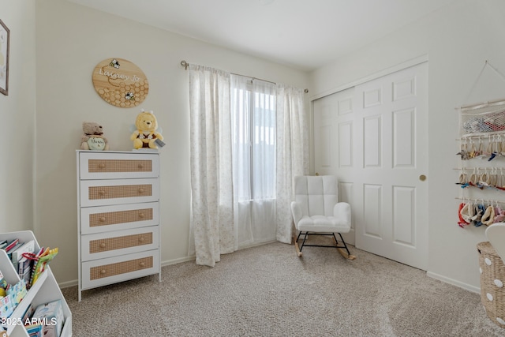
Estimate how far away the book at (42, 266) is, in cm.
122.9
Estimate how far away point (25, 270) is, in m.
1.145
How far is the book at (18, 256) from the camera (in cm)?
116.8
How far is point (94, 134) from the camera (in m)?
2.010
